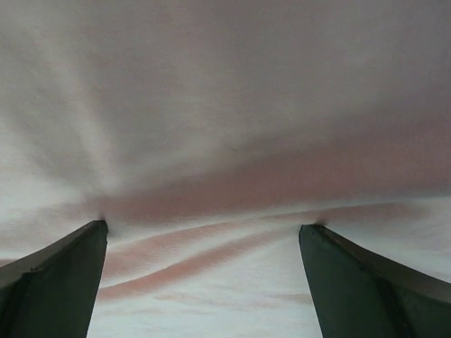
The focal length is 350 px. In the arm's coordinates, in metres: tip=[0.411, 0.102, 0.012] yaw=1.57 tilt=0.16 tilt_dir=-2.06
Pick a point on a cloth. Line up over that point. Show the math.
Cloth: at (214, 106)
Spot straight below the gripper: (203, 219)
Gap right in the image ~ 0.004 m
Gap up in the image ~ 0.059 m
Image right, in the arm's axes = (cos(yaw), sin(yaw)) = (cos(1.57), sin(1.57)) = (0.001, 1.000)
Image up, in the arm's axes = (-sin(yaw), cos(yaw)) = (-1.000, 0.001)
Move = gap right * image right + gap up * image up = 0.004 * (0.001, 1.000) + 0.059 * (-1.000, 0.001) = (-0.059, 0.004) m
New position = tip + move = (0.411, 0.102) + (-0.059, 0.004) = (0.352, 0.106) m
Distance to move = sqrt((-0.059)**2 + 0.004**2) = 0.059 m
Lined up before moving (within 0.02 m)? 0.059 >= 0.02, so no
